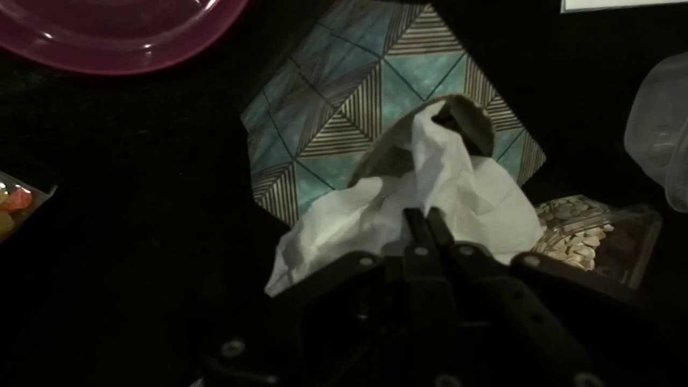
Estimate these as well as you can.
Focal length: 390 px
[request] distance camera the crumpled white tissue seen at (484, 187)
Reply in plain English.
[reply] Somewhere near 18.6 centimeters.
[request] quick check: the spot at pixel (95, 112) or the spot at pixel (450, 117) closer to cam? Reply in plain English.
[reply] Going with the spot at pixel (450, 117).
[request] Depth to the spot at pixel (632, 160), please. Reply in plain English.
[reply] Its depth is about 41.7 centimeters.
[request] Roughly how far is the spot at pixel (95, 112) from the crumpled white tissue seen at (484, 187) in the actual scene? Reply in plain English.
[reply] Looks like 23.6 centimeters.
